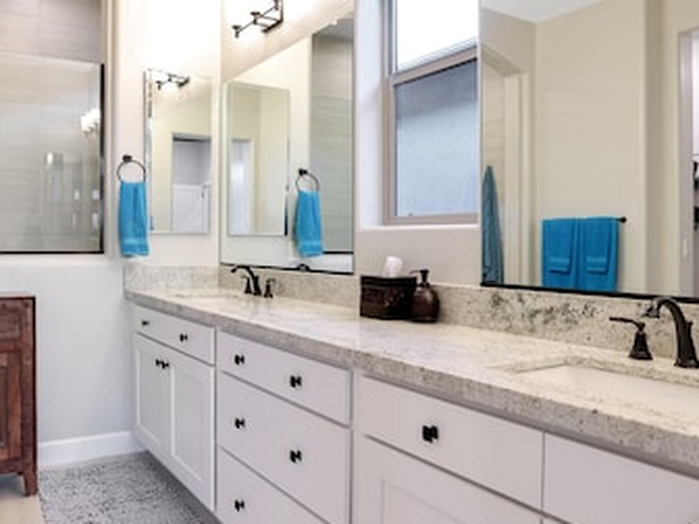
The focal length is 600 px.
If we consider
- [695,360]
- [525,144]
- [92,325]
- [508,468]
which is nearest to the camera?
[508,468]

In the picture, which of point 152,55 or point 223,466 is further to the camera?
point 152,55

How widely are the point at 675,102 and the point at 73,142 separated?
272 centimetres

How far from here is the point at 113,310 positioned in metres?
3.00

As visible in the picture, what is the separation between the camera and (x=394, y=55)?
238 cm

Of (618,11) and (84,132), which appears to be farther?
(84,132)

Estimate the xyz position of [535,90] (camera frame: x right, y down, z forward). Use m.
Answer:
(0.50, -0.48, 1.77)

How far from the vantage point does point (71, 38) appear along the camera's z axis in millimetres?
3621

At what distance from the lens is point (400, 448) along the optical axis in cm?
136

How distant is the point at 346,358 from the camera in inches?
58.7

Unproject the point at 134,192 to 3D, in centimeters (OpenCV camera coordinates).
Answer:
(-110, -35, 290)

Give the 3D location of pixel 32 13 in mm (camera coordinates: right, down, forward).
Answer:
(-2017, -1584, 3495)

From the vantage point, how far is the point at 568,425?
104 cm

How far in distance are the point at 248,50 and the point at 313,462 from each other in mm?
2206

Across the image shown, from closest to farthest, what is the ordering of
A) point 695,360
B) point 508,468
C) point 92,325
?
point 508,468 < point 695,360 < point 92,325

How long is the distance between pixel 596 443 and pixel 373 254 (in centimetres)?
139

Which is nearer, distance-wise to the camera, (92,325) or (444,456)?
(444,456)

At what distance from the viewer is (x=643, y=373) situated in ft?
4.55

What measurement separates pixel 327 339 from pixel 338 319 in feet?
1.68

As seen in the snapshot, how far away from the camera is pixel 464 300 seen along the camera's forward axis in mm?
1953

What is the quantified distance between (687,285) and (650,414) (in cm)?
60

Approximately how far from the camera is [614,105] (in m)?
1.60

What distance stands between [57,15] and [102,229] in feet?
5.38
